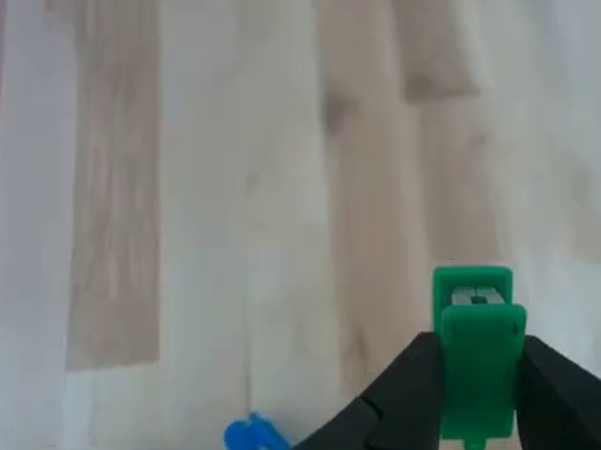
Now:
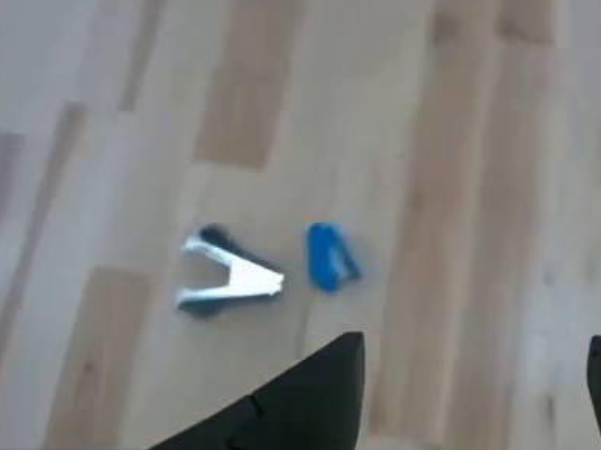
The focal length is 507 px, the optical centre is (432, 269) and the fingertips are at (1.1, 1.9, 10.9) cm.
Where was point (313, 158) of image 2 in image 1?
[215, 324]
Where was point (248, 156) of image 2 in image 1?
[136, 347]
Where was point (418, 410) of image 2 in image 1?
out of view
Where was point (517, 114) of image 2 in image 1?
[458, 193]
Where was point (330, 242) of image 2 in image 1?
[259, 440]
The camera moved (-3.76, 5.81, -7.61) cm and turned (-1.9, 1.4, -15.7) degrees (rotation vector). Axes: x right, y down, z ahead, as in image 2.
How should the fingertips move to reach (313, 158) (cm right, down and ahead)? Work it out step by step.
In image 1: (215, 324)
Lens distortion: small
Without the rotation = (215, 324) rotated by (1.9, -1.4, 15.7) degrees = (196, 245)
Disparity in x = 196 - 313 = -117 px
Pixels from centre = 196 - 432 = -236 px
Depth = (focal length * move right - pixels from centre * move ahead) / disparity = (507 * (-3.76) - (-236) * (-7.61)) / (-117) = (-1906.32 - 1795.96) / (-117) = -3702.28 / (-117) = 31.6 cm
Right of the camera = (x - centre x) * depth / focal length = (313 - 432) * 31.6 / 507 = -7.4 cm
Down from the camera = (y - centre y) * depth / focal length = (158 - 269) * 31.6 / 507 = -6.9 cm
Offset = (right, down, depth) - fingertips = (-7.4, -6.9, 31.6) - (1.1, 1.9, 10.9) = (-8.5, -8.8, 20.7) cm
Would the fingertips close on that exact spot? no
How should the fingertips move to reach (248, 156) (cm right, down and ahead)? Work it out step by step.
In image 1: (136, 347)
Lens distortion: small
Without the rotation = (136, 347) rotated by (1.9, -1.4, 15.7) degrees = (112, 246)
Disparity in x = 112 - 248 = -136 px
Pixels from centre = 112 - 432 = -320 px
Depth = (focal length * move right - pixels from centre * move ahead) / disparity = (507 * (-3.76) - (-320) * (-7.61)) / (-136) = (-1906.32 - 2435.2) / (-136) = -4341.52 / (-136) = 31.9 cm
Right of the camera = (x - centre x) * depth / focal length = (248 - 432) * 31.9 / 507 = -11.6 cm
Down from the camera = (y - centre y) * depth / focal length = (156 - 269) * 31.9 / 507 = -7.1 cm
Offset = (right, down, depth) - fingertips = (-11.6, -7.1, 31.9) - (1.1, 1.9, 10.9) = (-12.7, -9.0, 21.0) cm
Would the fingertips close on that exact spot? no
